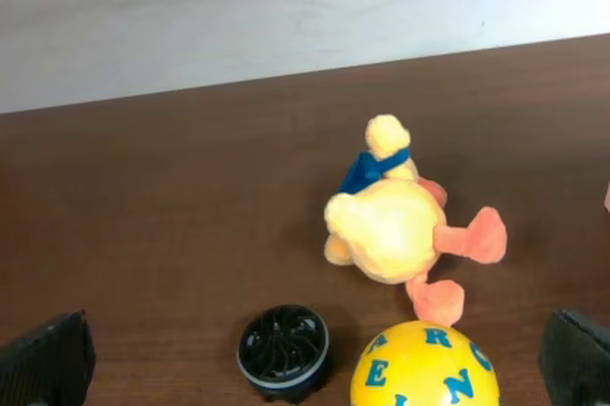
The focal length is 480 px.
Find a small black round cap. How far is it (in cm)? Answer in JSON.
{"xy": [283, 358], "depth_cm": 25.7}
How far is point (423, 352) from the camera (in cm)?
21.8
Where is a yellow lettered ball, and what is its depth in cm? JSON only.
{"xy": [424, 381], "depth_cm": 20.6}
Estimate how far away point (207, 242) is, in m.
0.380
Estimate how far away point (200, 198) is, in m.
0.431
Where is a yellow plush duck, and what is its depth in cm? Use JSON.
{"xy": [392, 235], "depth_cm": 28.5}
